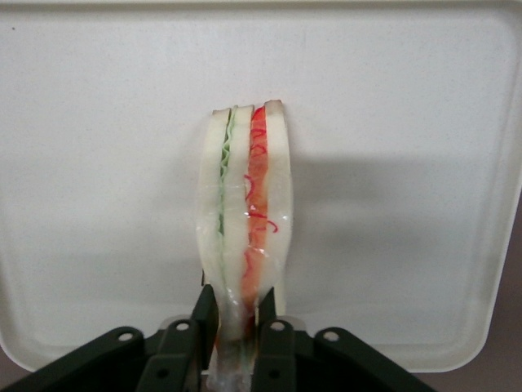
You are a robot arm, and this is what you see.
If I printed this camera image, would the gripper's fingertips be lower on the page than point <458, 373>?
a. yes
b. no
b
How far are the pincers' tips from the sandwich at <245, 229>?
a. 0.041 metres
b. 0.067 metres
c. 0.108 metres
a
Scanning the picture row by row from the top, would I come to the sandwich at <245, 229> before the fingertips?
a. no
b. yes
b
